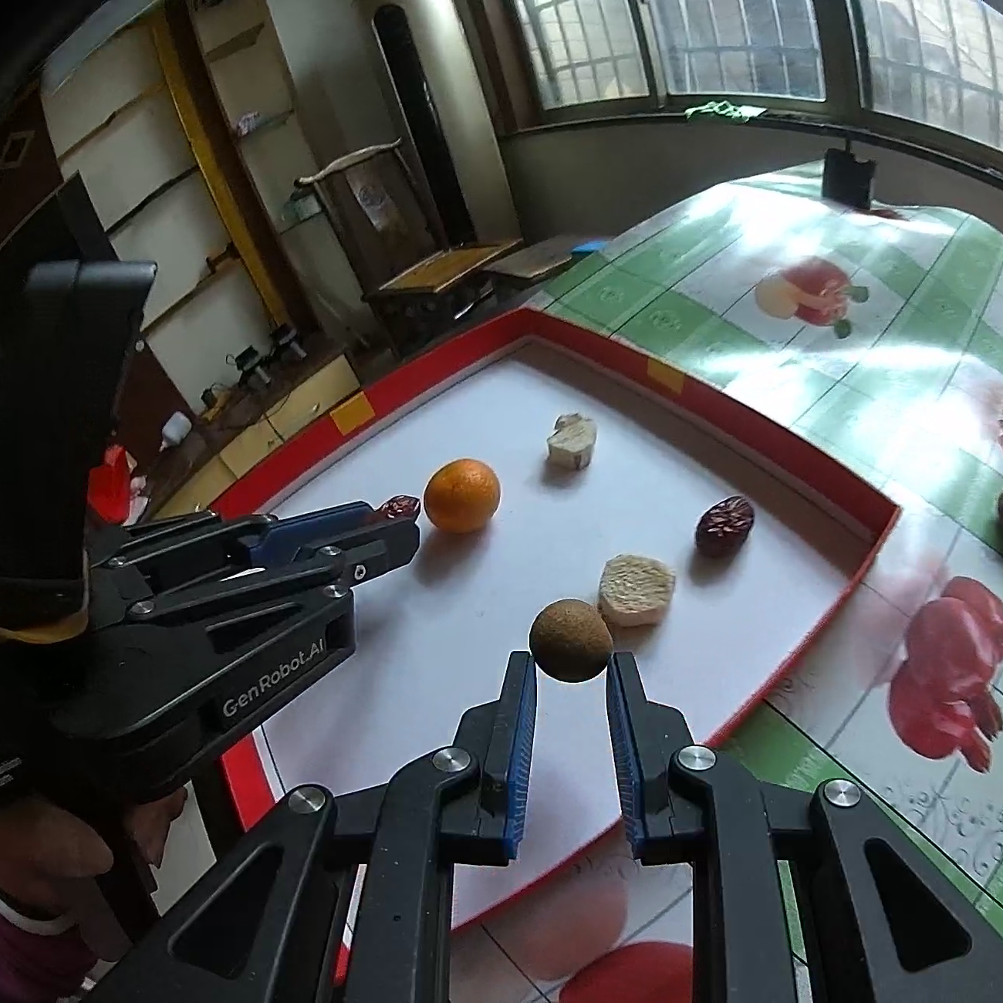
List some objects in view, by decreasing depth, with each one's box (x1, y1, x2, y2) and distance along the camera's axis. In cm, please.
- wooden chair: [295, 140, 520, 357], 127.0 cm
- red white tray: [214, 309, 898, 923], 23.5 cm
- orange fruit: [423, 458, 501, 533], 19.3 cm

